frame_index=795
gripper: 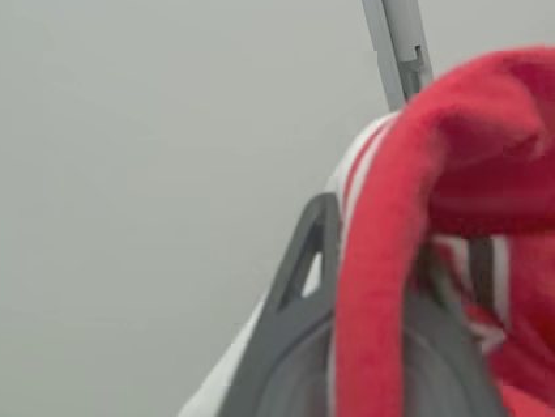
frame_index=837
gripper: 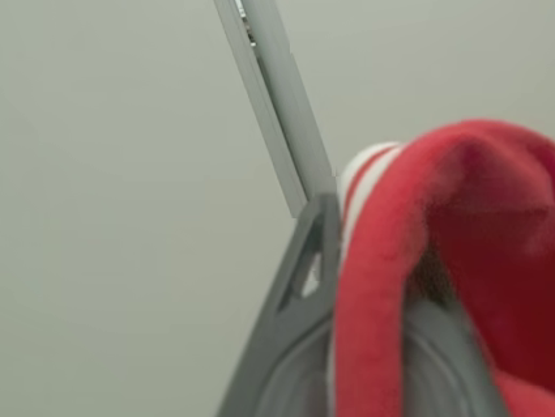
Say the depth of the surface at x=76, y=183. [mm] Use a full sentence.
The distance from the camera to the surface at x=76, y=183 is 638 millimetres.
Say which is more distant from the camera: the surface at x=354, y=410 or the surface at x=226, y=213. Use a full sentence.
Given the surface at x=354, y=410 and the surface at x=226, y=213, the farther one from the lens is the surface at x=226, y=213.
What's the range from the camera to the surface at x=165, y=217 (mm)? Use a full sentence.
The distance from the camera to the surface at x=165, y=217 is 683 millimetres.
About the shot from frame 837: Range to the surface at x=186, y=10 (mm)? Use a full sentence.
The surface at x=186, y=10 lies at roughly 691 millimetres from the camera.
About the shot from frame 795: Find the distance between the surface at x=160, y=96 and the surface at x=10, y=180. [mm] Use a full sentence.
The vector from the surface at x=160, y=96 to the surface at x=10, y=180 has a length of 146 millimetres.
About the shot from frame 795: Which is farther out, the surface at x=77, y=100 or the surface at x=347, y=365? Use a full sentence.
Comparing how far the surface at x=77, y=100 and the surface at x=347, y=365 are from the camera, the farther is the surface at x=77, y=100.
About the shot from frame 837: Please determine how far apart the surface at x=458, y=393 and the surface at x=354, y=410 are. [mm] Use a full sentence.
The distance separating the surface at x=458, y=393 and the surface at x=354, y=410 is roughly 11 millimetres.
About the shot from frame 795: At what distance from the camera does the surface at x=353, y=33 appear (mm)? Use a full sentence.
The distance between the lens and the surface at x=353, y=33 is 687 millimetres.
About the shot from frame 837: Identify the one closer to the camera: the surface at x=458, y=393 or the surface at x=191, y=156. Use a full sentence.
Looking at the surface at x=458, y=393 and the surface at x=191, y=156, the camera sits closer to the surface at x=458, y=393.
